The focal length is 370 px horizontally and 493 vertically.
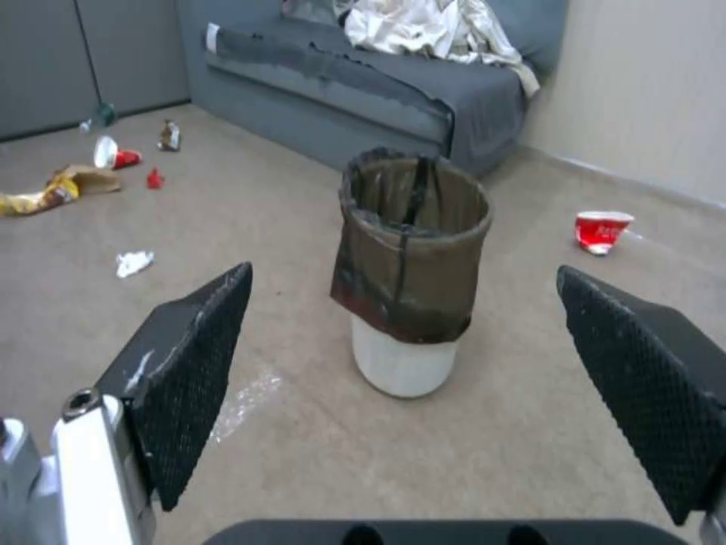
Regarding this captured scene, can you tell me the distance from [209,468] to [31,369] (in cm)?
37.3

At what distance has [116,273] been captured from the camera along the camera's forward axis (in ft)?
2.73

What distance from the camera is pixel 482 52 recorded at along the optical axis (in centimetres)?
128.9

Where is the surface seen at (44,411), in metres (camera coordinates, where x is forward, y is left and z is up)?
(0.573, 0.493, -0.152)

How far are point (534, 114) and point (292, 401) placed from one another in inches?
56.30

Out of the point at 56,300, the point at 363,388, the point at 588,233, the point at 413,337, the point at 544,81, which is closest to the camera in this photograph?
the point at 413,337

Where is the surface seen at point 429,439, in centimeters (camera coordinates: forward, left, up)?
(57.4, -10.5, -18.5)

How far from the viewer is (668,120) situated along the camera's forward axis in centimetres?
130.2

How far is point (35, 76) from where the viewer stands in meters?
1.38

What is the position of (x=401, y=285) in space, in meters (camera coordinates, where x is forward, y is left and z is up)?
(0.518, -0.056, -0.006)

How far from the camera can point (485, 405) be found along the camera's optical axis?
2.054ft

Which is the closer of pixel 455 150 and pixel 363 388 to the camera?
pixel 363 388

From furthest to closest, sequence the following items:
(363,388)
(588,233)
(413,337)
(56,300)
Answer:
(588,233)
(56,300)
(363,388)
(413,337)

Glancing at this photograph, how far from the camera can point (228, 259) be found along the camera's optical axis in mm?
899

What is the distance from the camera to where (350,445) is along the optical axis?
0.56m

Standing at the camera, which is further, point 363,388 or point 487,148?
point 487,148

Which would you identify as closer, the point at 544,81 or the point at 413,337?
the point at 413,337

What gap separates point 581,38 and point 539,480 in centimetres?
135.8

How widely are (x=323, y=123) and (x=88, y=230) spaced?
73.5cm

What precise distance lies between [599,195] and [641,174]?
26.1 centimetres

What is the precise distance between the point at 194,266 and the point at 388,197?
48.3cm

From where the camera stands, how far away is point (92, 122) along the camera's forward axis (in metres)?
1.50

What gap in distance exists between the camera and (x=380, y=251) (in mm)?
507
